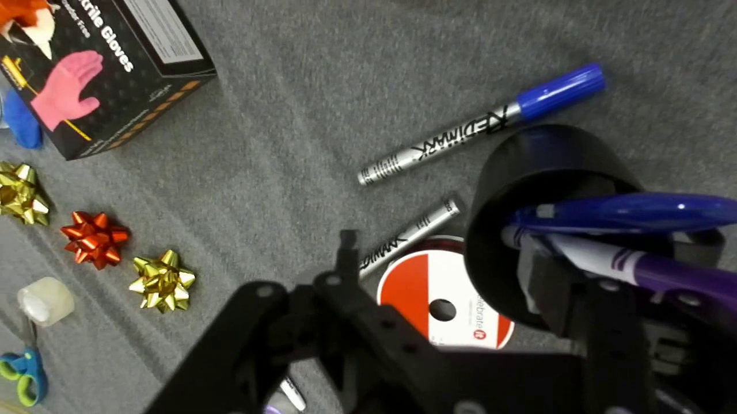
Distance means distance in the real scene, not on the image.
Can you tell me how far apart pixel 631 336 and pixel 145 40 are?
303 mm

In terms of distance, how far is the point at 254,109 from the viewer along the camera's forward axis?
0.322m

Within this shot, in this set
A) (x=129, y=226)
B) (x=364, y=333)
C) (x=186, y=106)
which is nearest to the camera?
(x=364, y=333)

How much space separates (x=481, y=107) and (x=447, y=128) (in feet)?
0.083

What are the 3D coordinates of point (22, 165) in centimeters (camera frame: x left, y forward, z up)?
(34.5, 42.2, 4.3)

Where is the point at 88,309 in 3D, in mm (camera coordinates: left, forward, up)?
(328, 496, -118)

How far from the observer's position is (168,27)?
11.55 inches

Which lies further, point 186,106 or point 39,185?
point 39,185

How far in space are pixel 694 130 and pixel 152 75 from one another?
1.074ft

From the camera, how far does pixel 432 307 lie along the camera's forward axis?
1.006ft

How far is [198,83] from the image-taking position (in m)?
0.320

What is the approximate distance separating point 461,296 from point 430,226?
0.053m

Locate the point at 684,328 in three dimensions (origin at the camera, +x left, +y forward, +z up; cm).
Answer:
(-8.2, 11.0, -3.1)

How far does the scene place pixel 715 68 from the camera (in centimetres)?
22.2

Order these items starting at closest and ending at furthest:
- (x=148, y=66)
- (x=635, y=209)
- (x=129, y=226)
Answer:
1. (x=635, y=209)
2. (x=148, y=66)
3. (x=129, y=226)

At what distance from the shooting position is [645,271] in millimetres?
146

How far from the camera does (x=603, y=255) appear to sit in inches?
6.37

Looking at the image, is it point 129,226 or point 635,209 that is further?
point 129,226

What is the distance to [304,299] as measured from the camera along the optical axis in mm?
119

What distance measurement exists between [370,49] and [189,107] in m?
0.161

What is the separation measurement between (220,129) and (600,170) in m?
0.276

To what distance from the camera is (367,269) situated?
0.329m

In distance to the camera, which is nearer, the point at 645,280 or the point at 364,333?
the point at 364,333
